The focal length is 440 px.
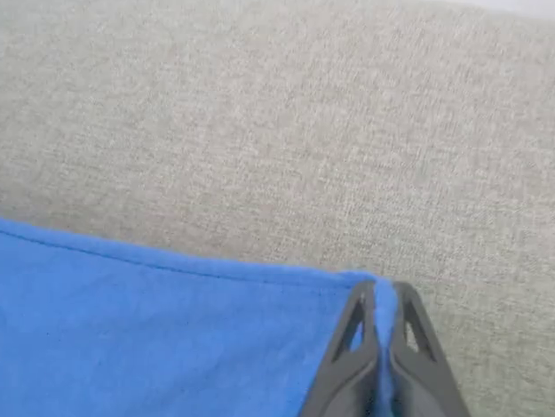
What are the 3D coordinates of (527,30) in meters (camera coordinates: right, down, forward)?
(0.130, -0.095, 0.213)

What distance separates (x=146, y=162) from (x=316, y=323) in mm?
112

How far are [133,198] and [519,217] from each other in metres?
0.159

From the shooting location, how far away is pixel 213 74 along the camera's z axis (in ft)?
0.773

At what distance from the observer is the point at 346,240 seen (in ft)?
0.558

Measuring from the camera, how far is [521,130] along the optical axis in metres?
0.179

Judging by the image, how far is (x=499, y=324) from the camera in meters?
0.140

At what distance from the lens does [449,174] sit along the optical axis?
175 millimetres

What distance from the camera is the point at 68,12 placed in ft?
0.960

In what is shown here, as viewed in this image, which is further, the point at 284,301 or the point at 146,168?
the point at 146,168

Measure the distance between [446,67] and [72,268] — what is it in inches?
7.23

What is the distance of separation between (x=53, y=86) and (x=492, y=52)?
22.1 centimetres

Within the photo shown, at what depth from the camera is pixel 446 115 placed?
0.192m

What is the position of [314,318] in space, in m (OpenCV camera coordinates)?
(0.012, 0.037, 0.146)

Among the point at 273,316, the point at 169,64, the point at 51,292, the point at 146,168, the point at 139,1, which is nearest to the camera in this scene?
the point at 273,316

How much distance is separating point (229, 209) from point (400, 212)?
0.070 metres

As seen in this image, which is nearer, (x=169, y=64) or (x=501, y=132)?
(x=501, y=132)

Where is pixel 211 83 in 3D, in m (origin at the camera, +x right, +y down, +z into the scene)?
(-0.030, -0.061, 0.232)

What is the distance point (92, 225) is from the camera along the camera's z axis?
0.202m

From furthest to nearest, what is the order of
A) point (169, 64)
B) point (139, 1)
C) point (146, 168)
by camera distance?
point (139, 1) > point (169, 64) > point (146, 168)

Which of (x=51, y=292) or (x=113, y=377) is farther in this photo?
(x=51, y=292)

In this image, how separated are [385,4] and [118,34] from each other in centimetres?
14.6

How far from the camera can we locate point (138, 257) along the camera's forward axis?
0.178 m
